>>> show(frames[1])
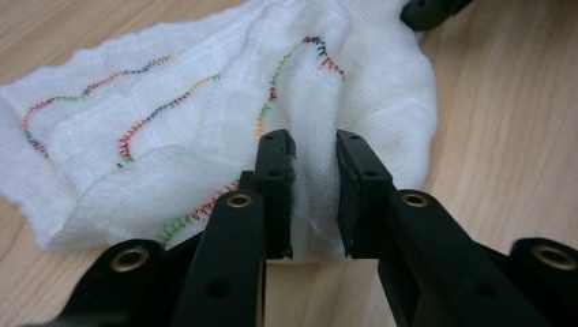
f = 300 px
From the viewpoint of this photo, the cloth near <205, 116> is 4.9 inches away.
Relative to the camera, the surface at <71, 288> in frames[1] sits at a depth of 4.6 inches.
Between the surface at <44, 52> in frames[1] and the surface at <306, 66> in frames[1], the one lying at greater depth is the surface at <44, 52> in frames[1].
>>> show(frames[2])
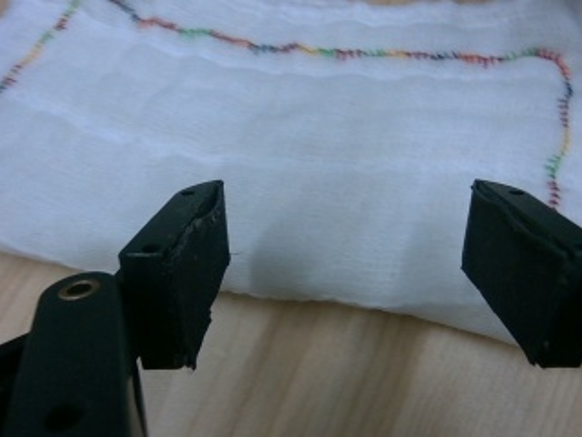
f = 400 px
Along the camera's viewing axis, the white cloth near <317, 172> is 5.8 inches out.
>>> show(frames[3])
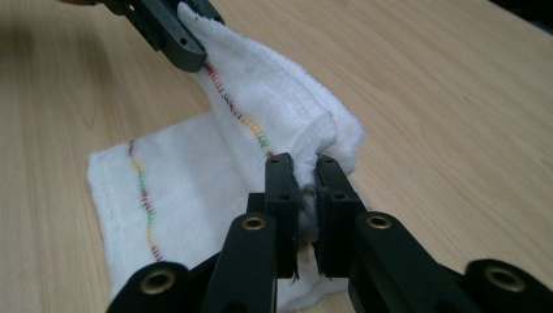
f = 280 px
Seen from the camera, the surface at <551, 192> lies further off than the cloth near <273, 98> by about 3.7 inches.
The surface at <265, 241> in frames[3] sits 2.4 inches from the camera.
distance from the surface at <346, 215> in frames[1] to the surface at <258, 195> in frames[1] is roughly 1.1 inches
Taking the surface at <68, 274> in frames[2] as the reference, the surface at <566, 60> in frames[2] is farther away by 0.9 inches.
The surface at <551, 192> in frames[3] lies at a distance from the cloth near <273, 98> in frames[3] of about 8.8 inches.
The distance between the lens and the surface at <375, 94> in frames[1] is 4.5 inches.
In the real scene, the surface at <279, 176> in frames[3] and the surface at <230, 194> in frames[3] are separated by 4.2 inches, point to point.
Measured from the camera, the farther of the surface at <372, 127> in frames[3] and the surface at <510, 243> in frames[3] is the surface at <372, 127> in frames[3].
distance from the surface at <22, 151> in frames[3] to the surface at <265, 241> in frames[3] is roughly 8.5 inches
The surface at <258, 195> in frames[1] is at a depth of 3.0 inches.
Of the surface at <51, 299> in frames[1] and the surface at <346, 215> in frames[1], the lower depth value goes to the surface at <346, 215> in frames[1].
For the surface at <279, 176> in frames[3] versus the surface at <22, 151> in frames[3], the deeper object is the surface at <22, 151> in frames[3].
